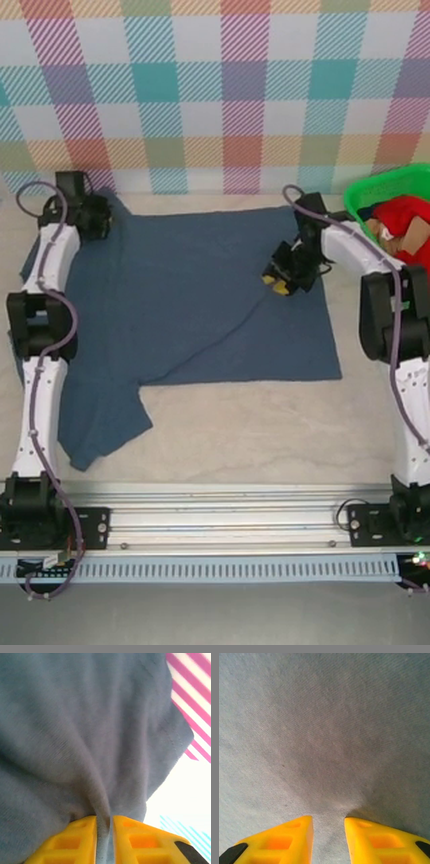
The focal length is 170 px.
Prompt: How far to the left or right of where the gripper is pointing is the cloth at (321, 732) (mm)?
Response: 4 millimetres to the left

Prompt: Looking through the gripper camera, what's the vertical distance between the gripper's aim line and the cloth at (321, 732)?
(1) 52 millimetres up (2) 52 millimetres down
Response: (1)

